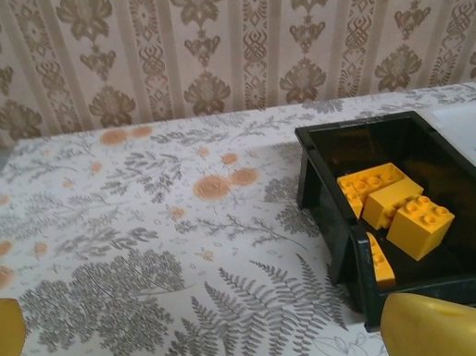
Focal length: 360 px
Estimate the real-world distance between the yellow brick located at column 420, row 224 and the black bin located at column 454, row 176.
51 mm.

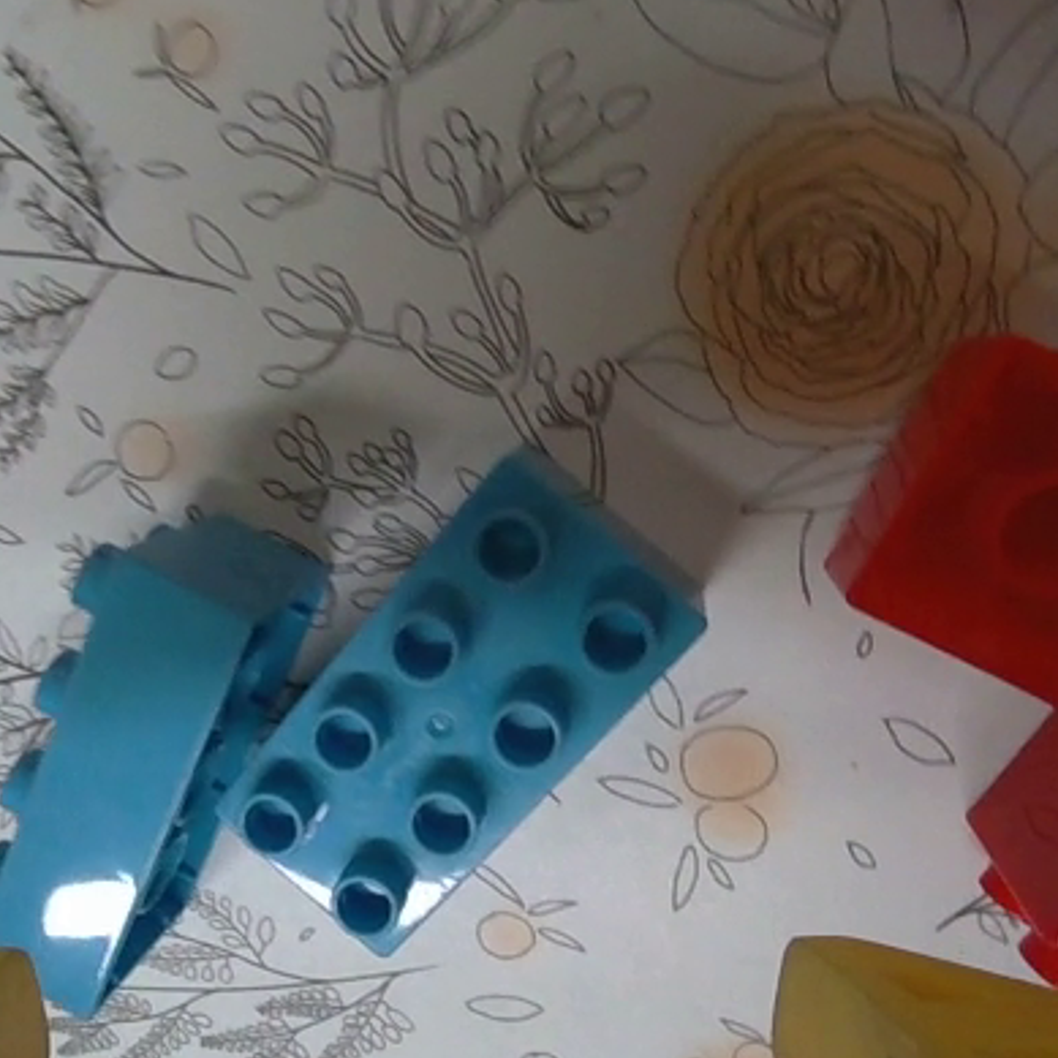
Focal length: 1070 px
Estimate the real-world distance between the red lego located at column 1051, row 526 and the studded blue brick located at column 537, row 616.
55 mm.

